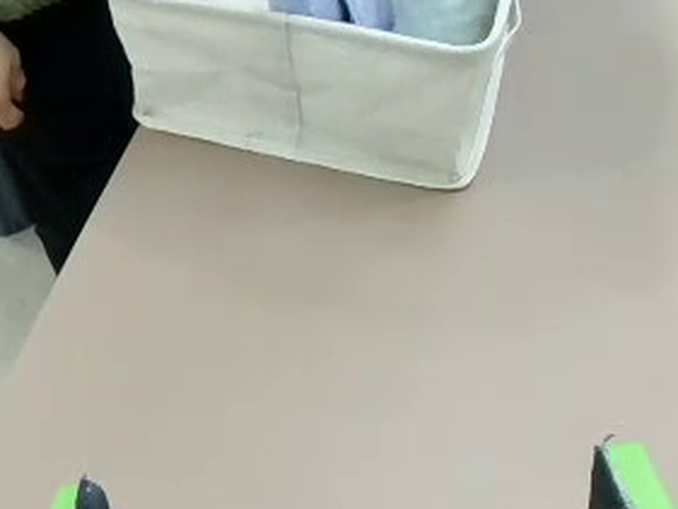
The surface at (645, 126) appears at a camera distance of 69.6 cm.
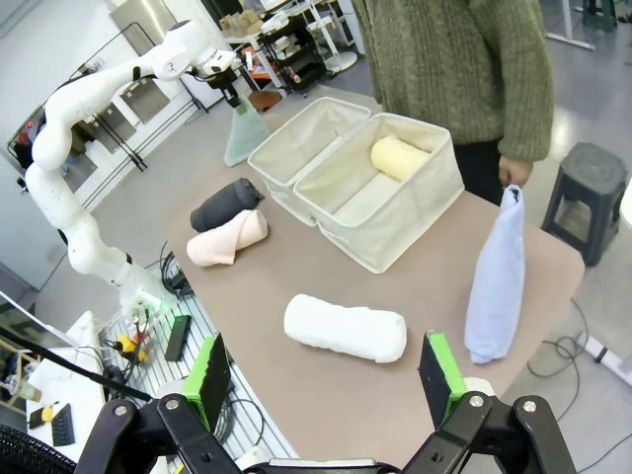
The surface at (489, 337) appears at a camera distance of 48.7 cm.
